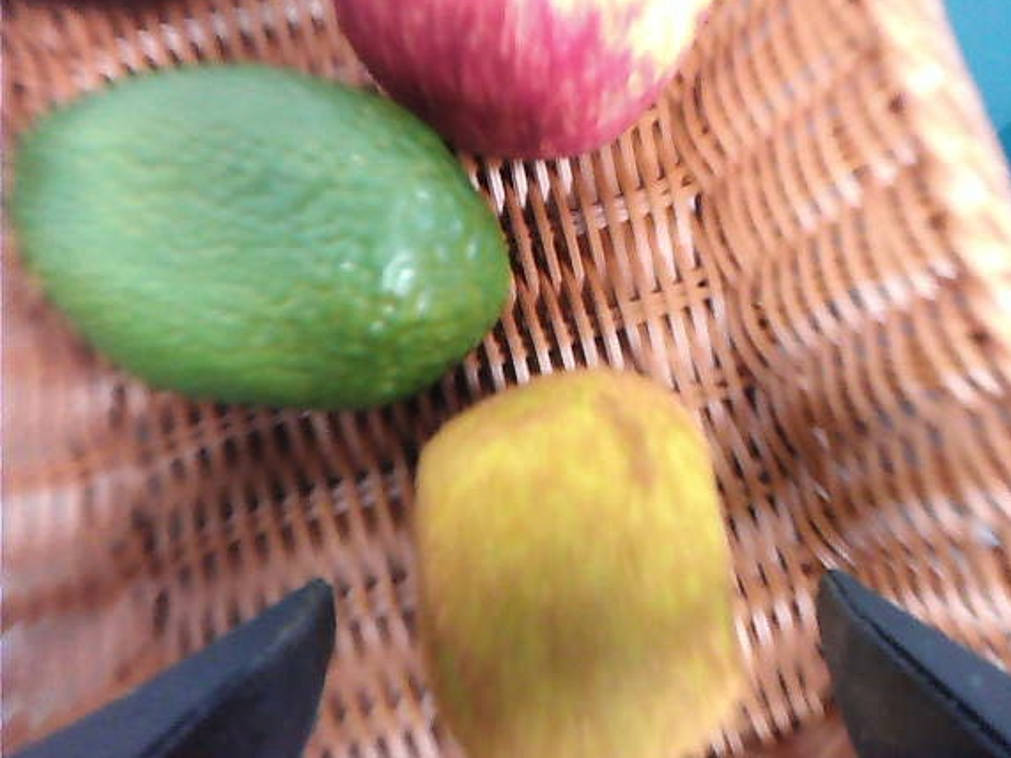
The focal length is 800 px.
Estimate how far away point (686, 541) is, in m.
0.129
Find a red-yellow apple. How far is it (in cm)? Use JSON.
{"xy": [516, 52], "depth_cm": 12.8}
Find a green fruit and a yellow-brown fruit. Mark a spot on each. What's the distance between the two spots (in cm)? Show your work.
Green fruit: at (257, 236), depth ≈ 12.2 cm
Yellow-brown fruit: at (576, 590), depth ≈ 12.2 cm
Offset in the image plane ≈ 7.2 cm
Depth offset = 12.2 − 12.2 = 0.0 cm
Straight-line distance = √(offset in the image plane² + depth offset²) = √(7.2² + 0.0²) = 7.2 cm
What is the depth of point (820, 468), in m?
0.166
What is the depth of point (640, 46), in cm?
13.3
